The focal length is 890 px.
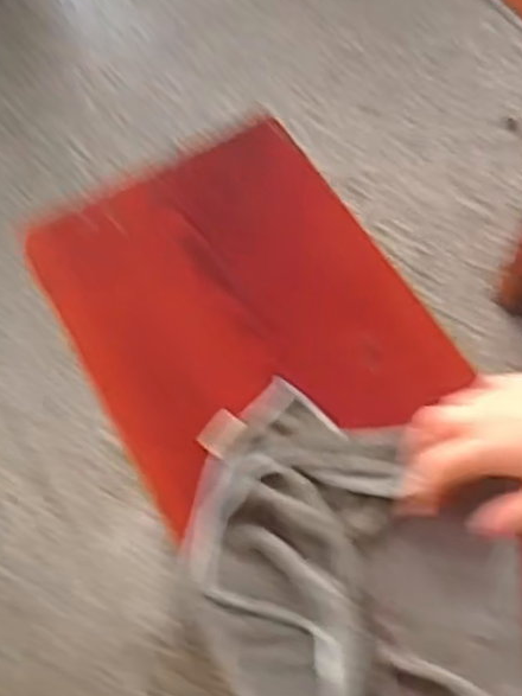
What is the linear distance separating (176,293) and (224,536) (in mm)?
172

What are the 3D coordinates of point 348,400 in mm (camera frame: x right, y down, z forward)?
(56, 33, 583)

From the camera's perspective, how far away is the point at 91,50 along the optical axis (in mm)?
1262

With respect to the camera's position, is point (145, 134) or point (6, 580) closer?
point (6, 580)

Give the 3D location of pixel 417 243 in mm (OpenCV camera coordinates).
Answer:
(201, -136, 1160)

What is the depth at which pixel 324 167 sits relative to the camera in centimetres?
119.7

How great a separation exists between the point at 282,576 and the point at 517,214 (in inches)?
30.52

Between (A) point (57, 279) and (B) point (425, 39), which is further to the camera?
(B) point (425, 39)

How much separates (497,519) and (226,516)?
0.17 meters

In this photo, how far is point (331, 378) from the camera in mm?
592

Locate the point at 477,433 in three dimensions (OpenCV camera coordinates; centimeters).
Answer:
(10.5, 4.1, 44.8)

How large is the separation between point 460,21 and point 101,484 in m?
0.87

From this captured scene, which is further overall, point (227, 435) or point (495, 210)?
point (495, 210)

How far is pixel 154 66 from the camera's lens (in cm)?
125.1

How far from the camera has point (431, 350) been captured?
1.938 feet

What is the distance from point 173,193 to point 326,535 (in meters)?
0.27

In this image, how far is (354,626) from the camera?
1.661ft

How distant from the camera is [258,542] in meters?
0.54

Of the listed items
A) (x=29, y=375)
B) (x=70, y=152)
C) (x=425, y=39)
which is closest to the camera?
(x=29, y=375)

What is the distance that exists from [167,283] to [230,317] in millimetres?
51

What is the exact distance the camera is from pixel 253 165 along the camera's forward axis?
651mm

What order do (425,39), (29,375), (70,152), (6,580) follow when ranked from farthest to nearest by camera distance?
(425,39) → (70,152) → (29,375) → (6,580)

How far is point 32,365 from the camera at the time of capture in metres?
1.08
